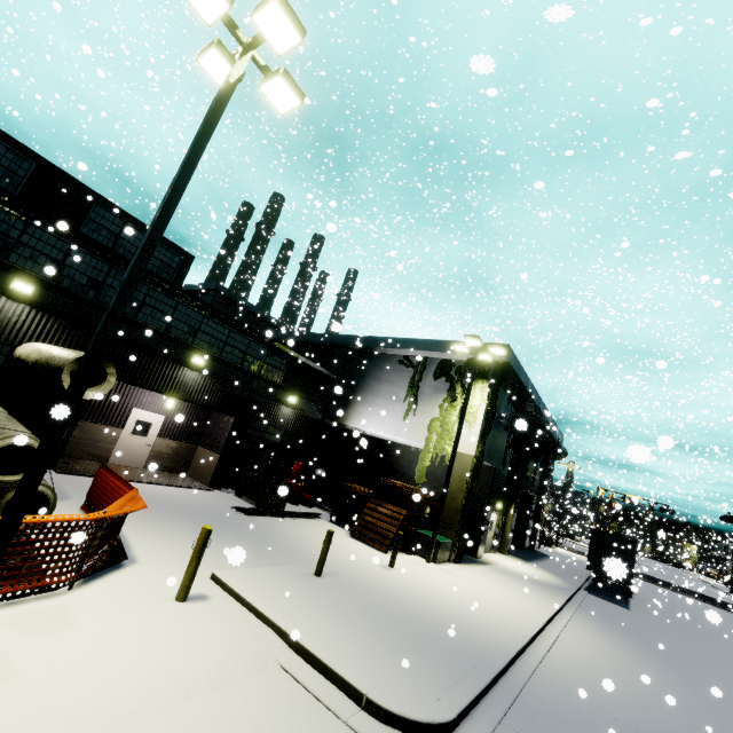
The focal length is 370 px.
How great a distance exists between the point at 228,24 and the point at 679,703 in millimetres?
18414

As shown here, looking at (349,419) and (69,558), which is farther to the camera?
(349,419)

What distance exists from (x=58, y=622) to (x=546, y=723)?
836cm

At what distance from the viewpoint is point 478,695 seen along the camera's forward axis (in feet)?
21.3

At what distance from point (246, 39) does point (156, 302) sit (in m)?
10.8

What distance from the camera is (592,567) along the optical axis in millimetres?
21578

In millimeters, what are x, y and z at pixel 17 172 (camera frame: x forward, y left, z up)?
(13406, 12757, 7101)

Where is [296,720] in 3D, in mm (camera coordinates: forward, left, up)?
(4926, 947, -4764)

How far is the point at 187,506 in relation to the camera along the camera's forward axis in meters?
13.1

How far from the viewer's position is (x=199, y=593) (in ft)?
23.8

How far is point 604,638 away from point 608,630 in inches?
70.2

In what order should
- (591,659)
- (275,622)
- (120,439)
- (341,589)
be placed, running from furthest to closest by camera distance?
(120,439) > (591,659) > (341,589) > (275,622)

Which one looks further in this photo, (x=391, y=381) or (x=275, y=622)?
(x=391, y=381)

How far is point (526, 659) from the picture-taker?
9.11m

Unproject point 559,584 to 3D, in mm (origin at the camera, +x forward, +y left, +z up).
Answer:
(19641, -10342, -11692)

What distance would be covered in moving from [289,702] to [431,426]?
50.6 ft

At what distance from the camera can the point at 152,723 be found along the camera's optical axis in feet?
13.9

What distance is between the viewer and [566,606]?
16.0 m

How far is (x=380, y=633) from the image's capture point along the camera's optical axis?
7602 mm

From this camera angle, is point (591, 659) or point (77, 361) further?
point (591, 659)

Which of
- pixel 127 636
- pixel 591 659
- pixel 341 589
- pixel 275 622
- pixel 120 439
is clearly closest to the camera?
pixel 127 636

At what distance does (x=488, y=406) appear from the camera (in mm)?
18281

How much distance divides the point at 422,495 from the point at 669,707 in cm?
980
